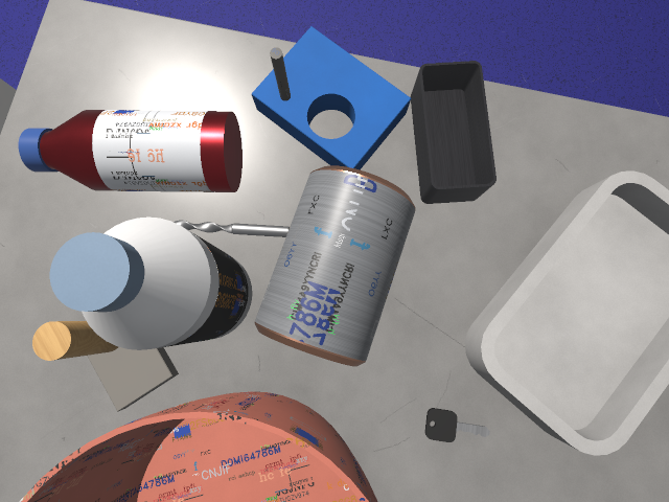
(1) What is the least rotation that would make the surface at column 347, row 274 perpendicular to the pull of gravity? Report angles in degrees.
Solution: 14
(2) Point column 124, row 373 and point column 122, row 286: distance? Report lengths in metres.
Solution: 0.161
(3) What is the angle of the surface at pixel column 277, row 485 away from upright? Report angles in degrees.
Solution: 90
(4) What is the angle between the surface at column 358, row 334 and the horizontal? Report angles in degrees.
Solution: 44
